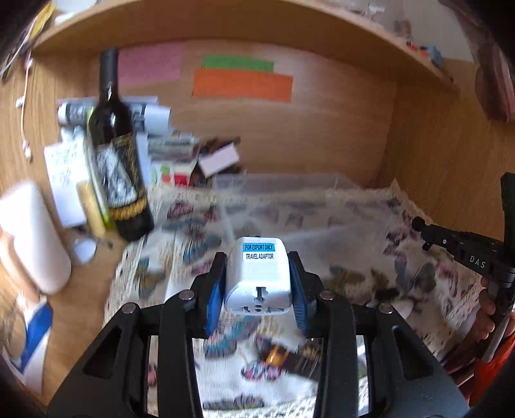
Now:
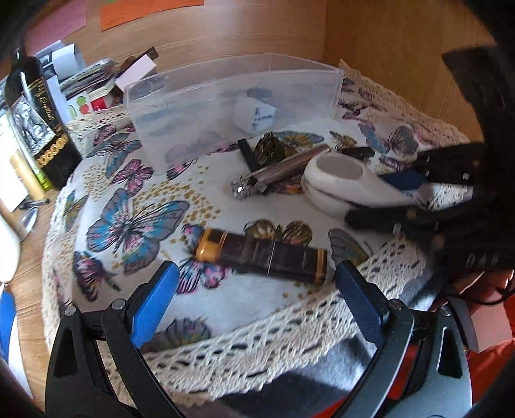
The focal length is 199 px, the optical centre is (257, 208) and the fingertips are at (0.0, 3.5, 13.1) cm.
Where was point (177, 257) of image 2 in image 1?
[249, 357]
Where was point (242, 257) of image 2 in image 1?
[295, 367]
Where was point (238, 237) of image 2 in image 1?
[296, 354]
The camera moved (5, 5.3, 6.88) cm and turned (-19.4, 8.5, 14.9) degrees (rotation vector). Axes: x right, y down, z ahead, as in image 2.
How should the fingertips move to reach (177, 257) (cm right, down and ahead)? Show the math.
Match in image 1: (249, 357)
Lens distortion: too large to triangulate
Depth ≈ 12.0 cm
Right of the camera ≈ -5.3 cm
Down from the camera ≈ 3.3 cm
From the fingertips = (right, down, depth) - fingertips = (-5.3, 3.3, 12.0) - (0.0, 3.5, 13.1) = (-5.3, -0.2, -1.1) cm
Is that point where the fingertips would close? no
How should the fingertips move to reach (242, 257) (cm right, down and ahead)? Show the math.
Match in image 1: (295, 367)
Lens distortion: too large to triangulate
Depth ≈ 11.1 cm
Right of the camera = (x - centre x) × depth / focal length = (242 - 257) × 11.1 / 199 = -0.8 cm
Down from the camera = (y - centre y) × depth / focal length = (257 - 208) × 11.1 / 199 = 2.7 cm
From the fingertips = (right, down, depth) - fingertips = (-0.8, 2.7, 11.1) - (0.0, 3.5, 13.1) = (-0.8, -0.8, -2.0) cm
Is that point where the fingertips would close? maybe
